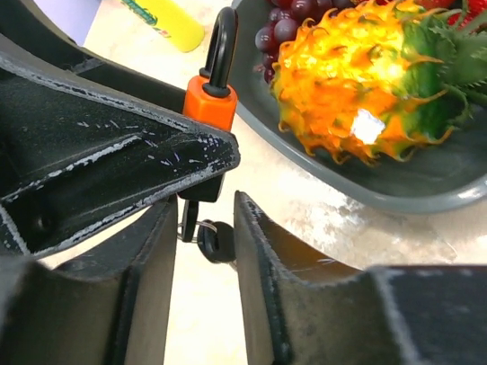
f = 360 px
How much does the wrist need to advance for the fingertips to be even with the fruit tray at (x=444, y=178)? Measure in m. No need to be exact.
0.06 m
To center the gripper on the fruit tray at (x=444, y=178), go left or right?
Right
